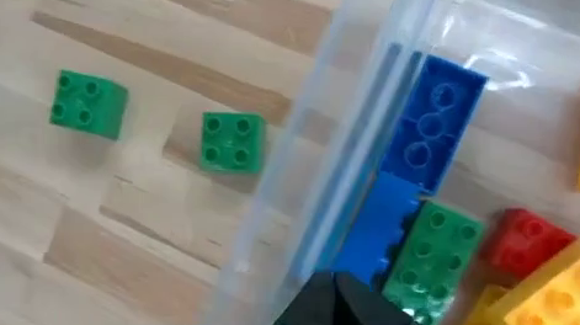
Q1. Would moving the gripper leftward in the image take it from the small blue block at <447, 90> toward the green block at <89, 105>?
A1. yes

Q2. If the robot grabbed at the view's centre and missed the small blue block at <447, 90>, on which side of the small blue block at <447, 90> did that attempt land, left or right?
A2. left

